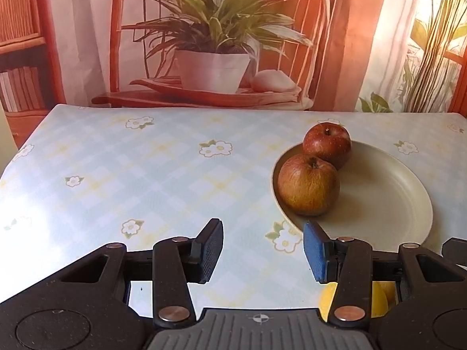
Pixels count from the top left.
Prompt: Suppose the right side of the image were blacked out. Would the brownish apple seen at (308,181) be hidden? Format: JSON
Response: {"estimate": "yes"}

Prompt: Imagine arms parked at each side of the frame. Which arm, right or left, would need to stretch less to reach the brownish apple seen at (308,181)? Format: JSON
Response: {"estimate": "right"}

